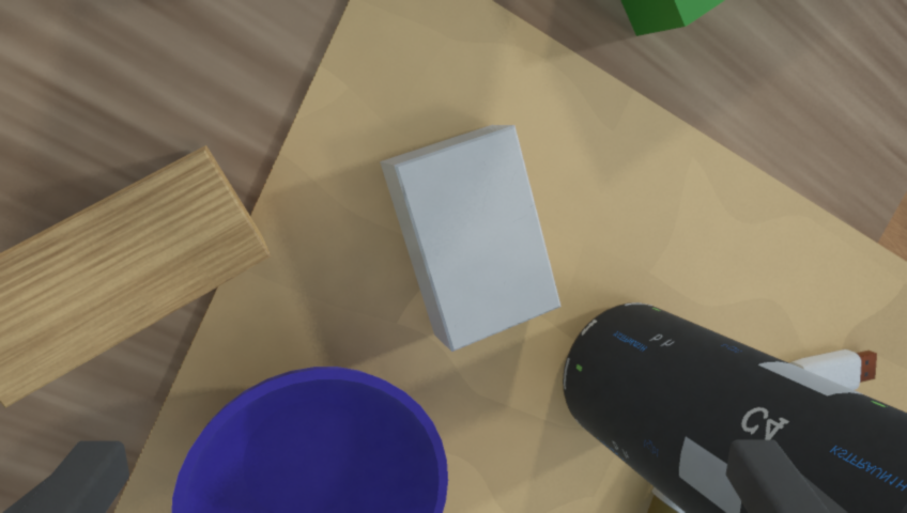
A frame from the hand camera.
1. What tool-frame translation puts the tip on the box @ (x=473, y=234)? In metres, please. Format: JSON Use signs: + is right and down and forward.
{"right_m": 0.011, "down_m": -0.007, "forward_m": 0.102}
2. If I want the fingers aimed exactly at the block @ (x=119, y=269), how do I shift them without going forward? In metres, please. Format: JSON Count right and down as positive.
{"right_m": -0.076, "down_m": -0.013}
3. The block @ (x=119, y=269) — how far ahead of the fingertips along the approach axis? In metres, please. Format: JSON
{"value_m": 0.059}
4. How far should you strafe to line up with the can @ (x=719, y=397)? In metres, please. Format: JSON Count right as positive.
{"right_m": 0.076}
